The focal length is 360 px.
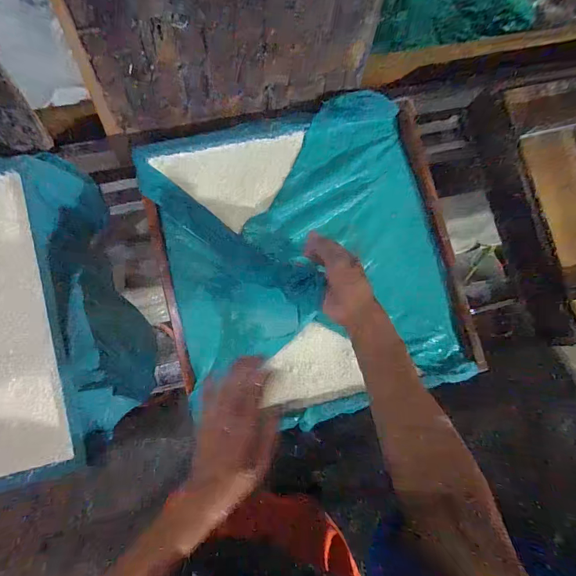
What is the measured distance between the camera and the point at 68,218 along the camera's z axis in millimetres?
602

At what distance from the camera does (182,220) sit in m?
0.59

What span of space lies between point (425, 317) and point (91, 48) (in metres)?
0.68

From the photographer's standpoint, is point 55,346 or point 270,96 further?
point 270,96

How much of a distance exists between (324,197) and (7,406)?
24.61 inches

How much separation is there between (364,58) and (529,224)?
432 mm

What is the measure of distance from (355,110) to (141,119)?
1.238 ft

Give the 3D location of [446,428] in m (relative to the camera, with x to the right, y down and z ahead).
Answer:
(0.159, 0.144, 0.370)

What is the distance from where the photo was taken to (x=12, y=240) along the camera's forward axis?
53.4 cm

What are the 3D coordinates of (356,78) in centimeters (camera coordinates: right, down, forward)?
(12.0, -37.4, 67.6)

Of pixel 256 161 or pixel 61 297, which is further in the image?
pixel 256 161

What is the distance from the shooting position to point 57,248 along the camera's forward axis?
570 mm

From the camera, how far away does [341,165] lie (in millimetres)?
671

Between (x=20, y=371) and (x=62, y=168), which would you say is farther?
(x=62, y=168)

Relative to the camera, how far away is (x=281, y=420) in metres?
0.58

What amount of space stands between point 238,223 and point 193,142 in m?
0.17

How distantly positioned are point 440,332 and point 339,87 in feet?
1.54

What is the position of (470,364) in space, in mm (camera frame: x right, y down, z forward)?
(308, 132, 632)

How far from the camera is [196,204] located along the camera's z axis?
60.6 centimetres

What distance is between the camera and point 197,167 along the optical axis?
621 mm

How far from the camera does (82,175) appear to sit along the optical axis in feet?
2.14
